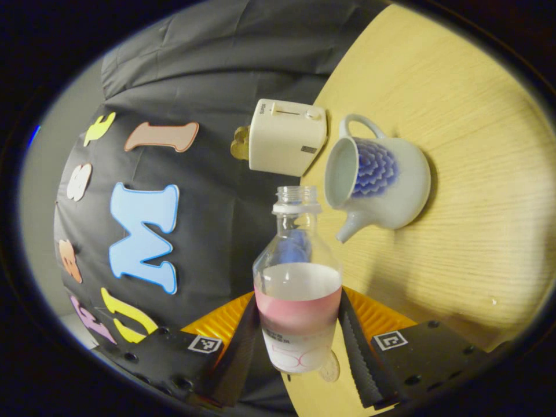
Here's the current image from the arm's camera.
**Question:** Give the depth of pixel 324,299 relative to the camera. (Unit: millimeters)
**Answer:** 95 millimeters

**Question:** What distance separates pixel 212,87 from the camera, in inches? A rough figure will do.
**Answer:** 24 inches

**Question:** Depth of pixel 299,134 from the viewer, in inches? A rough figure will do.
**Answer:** 13 inches

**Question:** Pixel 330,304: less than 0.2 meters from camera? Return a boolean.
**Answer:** True

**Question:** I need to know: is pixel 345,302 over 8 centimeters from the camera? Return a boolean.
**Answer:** True

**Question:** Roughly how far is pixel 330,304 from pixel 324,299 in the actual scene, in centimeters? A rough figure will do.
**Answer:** 1 centimeter

